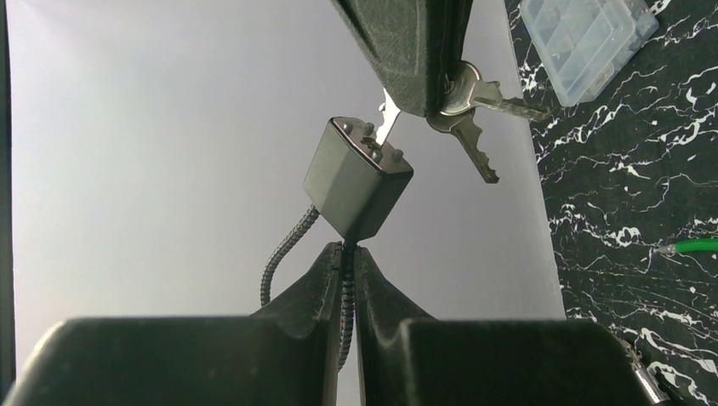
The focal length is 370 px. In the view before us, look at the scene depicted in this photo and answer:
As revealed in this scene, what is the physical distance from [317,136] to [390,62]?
607mm

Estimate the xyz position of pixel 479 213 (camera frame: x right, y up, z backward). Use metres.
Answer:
(0.225, -0.019, -0.689)

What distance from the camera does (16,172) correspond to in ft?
2.22

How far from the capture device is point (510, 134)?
0.71 m

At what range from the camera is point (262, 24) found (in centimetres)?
72.1

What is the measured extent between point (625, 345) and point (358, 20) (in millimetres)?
598

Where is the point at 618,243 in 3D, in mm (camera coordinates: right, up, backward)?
(353, -54, -499)

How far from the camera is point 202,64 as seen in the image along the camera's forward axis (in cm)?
70.9

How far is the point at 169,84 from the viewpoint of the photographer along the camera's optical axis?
2.307ft

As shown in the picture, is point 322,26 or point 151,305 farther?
point 322,26

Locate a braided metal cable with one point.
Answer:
(282, 252)

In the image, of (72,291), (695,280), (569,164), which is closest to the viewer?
(695,280)

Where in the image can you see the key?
(387,118)

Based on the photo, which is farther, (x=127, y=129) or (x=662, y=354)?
(x=127, y=129)

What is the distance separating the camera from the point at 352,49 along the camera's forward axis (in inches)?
28.28

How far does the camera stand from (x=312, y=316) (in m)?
0.07

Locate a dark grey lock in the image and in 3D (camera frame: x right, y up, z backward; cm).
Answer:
(356, 178), at (-0.1, 0.8, -11.9)

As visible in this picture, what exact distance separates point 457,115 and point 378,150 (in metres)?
0.03

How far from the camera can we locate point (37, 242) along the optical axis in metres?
0.66

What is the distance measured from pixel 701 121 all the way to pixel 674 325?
0.23m
